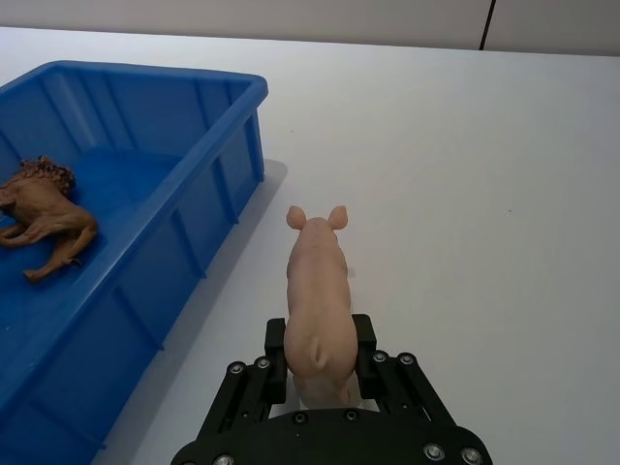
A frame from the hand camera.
farther from camera: the pink pig seen at (316, 281) than the point at (102, 287)?
Yes

Figure out whether the point at (521, 327) or the point at (111, 217) is nearer the camera.
The point at (521, 327)

I'd like to know which is nearer the camera: the point at (415, 59) or the point at (41, 113).
The point at (41, 113)

